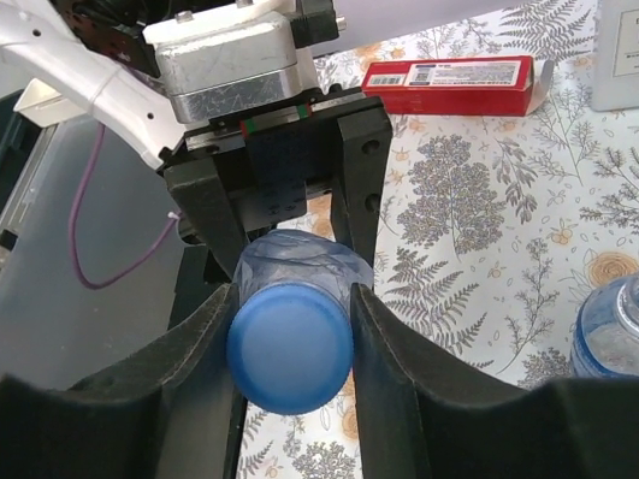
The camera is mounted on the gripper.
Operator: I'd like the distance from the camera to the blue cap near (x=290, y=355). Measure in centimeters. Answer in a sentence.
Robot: The distance between the lens and the blue cap near (x=290, y=355) is 11.8 centimeters.
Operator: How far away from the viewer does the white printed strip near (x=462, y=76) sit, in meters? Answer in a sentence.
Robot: The white printed strip near (x=462, y=76) has a depth from the camera of 0.523 meters.
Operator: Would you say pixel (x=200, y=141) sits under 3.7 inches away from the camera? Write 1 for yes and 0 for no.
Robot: 0
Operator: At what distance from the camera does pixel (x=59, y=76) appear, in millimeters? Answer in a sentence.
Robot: The range from the camera to pixel (x=59, y=76) is 428 millimeters.
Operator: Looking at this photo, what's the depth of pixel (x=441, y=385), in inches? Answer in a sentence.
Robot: Relative to the camera, pixel (x=441, y=385) sits at a depth of 2.9 inches.
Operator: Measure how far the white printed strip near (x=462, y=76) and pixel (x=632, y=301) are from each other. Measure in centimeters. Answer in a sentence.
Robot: Measured point to point, the white printed strip near (x=462, y=76) and pixel (x=632, y=301) are 37.2 centimeters apart.
